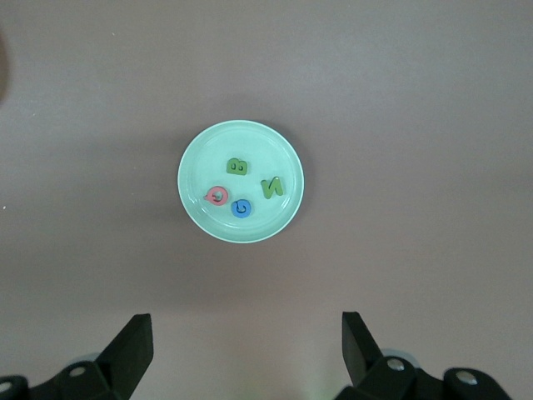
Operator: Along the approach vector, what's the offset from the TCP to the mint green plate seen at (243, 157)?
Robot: ~14.4 in
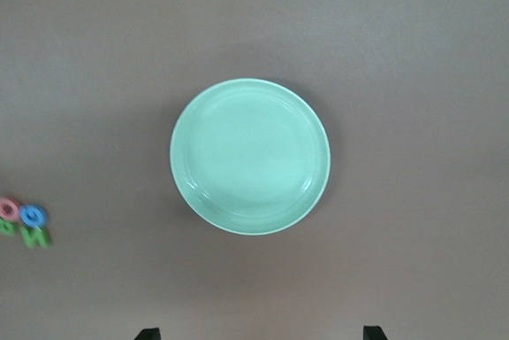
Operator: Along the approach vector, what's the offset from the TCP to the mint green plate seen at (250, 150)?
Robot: ~11.5 in
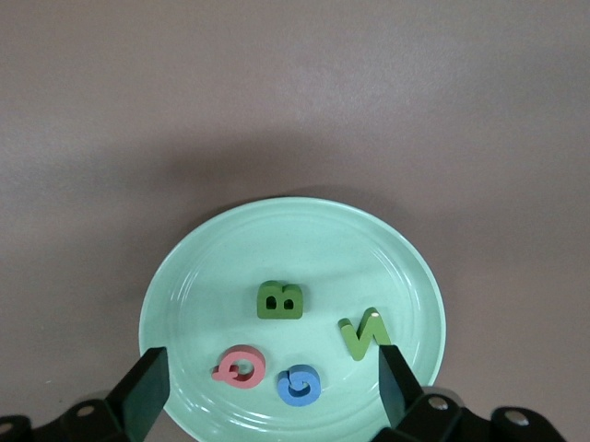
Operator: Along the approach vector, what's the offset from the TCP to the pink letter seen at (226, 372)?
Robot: ~3.2 in
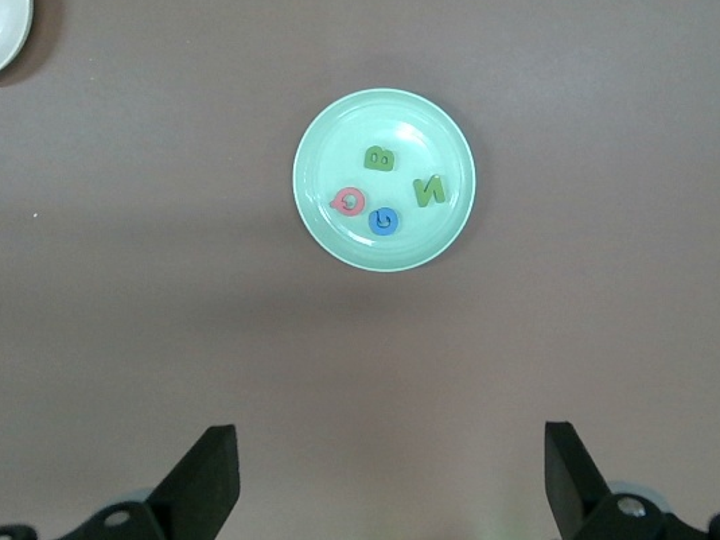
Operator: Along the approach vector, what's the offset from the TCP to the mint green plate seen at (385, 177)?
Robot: ~17.1 in
